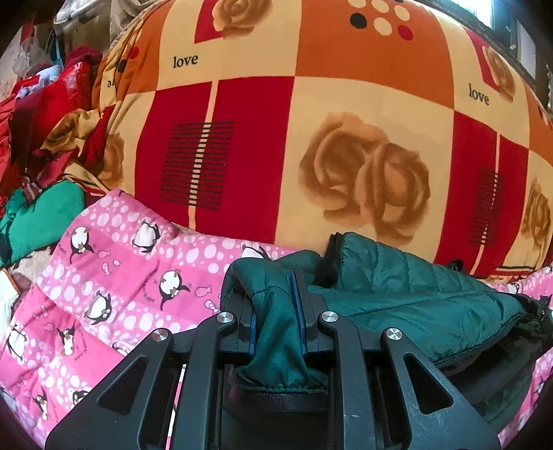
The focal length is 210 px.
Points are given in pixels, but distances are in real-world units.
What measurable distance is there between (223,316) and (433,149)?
0.340 metres

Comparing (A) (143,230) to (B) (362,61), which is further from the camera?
(A) (143,230)

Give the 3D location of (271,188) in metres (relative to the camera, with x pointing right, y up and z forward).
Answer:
(-0.003, 0.054, 0.297)

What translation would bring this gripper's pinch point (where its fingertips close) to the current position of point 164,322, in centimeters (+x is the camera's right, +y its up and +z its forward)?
(-12.4, -7.3, 7.1)

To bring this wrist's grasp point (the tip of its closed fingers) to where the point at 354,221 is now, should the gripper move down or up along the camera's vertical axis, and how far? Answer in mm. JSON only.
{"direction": "up", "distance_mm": 43}

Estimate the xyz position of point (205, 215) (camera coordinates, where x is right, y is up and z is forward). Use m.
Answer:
(-0.108, 0.018, 0.322)

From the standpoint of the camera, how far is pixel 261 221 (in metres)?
0.308

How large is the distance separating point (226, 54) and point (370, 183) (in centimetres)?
30.6

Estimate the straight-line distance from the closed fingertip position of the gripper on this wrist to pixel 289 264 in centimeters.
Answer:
11.8

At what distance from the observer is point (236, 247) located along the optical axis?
293 millimetres

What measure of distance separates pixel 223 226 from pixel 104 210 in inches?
8.20

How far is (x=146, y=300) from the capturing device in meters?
0.224

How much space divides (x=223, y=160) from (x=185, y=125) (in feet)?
0.328

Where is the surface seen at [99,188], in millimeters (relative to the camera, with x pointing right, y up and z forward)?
(-331, 74, 298)

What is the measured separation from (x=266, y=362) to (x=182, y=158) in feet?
1.067

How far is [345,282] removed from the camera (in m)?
0.188

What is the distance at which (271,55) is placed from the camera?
0.816ft

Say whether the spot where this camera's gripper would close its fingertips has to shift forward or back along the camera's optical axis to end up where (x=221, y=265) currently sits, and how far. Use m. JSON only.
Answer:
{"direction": "forward", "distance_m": 0.142}

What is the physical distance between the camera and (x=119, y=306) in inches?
8.16

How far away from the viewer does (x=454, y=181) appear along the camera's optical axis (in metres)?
0.242

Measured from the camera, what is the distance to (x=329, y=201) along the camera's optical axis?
0.936 ft

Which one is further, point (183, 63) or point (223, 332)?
point (183, 63)

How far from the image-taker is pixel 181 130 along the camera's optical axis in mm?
309

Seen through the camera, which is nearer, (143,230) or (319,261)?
(319,261)

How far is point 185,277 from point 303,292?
0.203 m

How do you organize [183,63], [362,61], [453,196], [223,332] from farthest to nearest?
1. [183,63]
2. [453,196]
3. [362,61]
4. [223,332]

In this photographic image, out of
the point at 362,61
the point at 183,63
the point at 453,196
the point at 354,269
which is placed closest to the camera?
the point at 354,269
